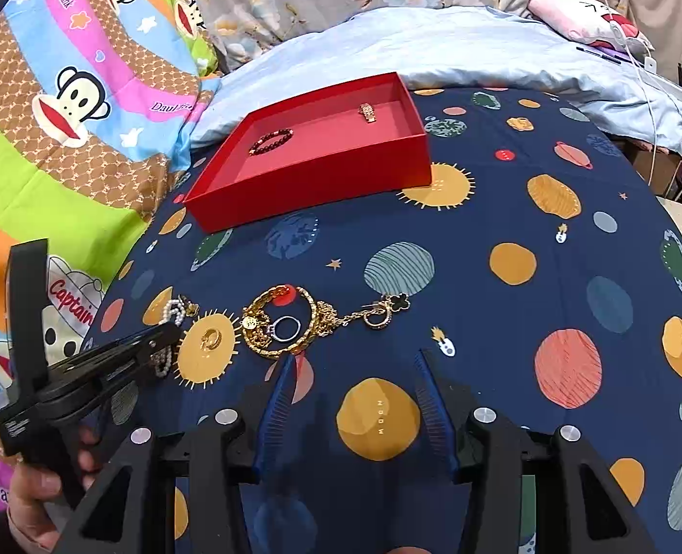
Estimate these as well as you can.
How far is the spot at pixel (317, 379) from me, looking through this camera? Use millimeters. about 176 millimeters
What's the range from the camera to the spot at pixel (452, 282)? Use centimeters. about 18.8 centimeters
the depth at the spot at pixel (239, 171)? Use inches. about 15.1 inches
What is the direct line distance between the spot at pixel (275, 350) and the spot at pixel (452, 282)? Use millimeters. about 125 millimeters
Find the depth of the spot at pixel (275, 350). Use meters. about 0.189 meters
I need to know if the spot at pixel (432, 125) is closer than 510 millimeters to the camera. yes
